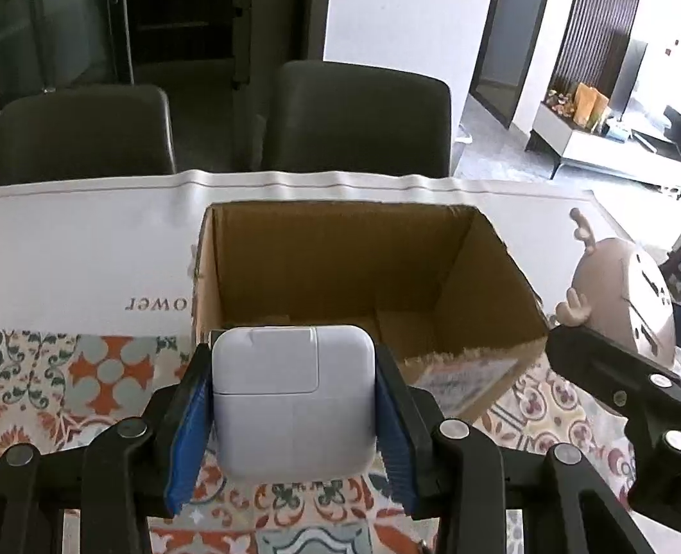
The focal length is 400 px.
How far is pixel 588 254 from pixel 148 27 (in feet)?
11.229

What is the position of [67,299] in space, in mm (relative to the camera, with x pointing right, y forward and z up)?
(-313, 378, -31)

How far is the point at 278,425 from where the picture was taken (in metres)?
0.099

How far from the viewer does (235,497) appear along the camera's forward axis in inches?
11.18

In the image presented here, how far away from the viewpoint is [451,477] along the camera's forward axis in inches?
2.85

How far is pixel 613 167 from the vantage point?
2326mm

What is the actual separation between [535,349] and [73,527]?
38.9 cm

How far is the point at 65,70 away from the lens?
111.8 centimetres

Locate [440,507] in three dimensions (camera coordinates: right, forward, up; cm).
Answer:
(2.2, 7.1, -4.8)

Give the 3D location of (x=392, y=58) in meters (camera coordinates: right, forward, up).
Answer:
(0.209, 1.276, 0.785)

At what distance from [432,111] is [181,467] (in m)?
0.808

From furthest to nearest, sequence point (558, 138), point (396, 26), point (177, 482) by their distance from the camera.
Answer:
1. point (558, 138)
2. point (396, 26)
3. point (177, 482)

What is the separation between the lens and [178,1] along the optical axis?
7.640ft

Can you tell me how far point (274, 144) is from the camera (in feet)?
2.428

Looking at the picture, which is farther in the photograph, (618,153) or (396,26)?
(618,153)

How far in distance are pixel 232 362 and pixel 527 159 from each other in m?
2.906

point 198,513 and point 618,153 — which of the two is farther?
point 618,153

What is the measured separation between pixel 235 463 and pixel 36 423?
33.0 cm

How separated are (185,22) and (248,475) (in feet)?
11.031

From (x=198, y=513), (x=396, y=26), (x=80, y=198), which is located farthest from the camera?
(x=396, y=26)

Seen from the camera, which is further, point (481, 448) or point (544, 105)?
point (544, 105)

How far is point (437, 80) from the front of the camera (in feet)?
2.412

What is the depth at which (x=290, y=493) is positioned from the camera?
0.294 m
